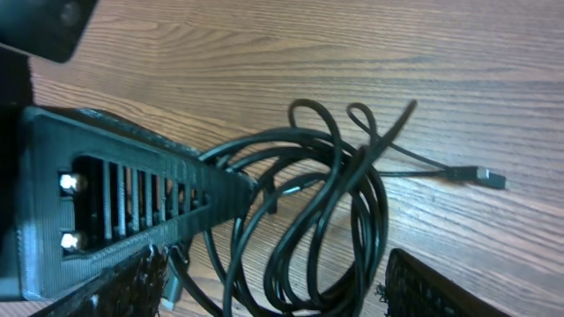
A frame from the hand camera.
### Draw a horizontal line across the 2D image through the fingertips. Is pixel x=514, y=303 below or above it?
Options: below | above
below

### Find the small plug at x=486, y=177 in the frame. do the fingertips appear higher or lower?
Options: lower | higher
lower

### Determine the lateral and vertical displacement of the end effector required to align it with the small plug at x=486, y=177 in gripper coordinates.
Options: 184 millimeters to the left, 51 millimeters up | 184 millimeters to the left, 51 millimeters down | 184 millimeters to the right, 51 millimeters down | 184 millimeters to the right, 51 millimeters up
184 millimeters to the right, 51 millimeters down

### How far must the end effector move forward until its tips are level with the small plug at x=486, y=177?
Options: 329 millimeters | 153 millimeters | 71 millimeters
153 millimeters

